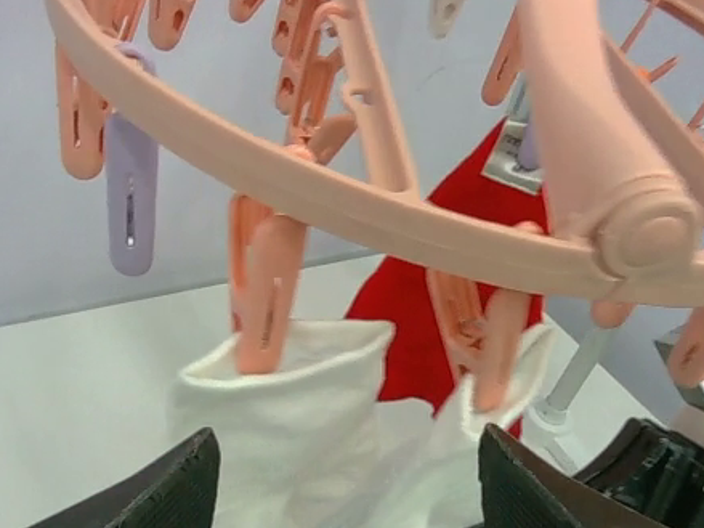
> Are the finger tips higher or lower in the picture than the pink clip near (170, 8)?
In the picture, the finger tips appear lower than the pink clip near (170, 8).
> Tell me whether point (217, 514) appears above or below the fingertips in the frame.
Point (217, 514) appears below the fingertips in the frame.
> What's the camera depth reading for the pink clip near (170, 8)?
Approximately 0.30 m.
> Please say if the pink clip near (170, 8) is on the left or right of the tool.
Left, no doubt.
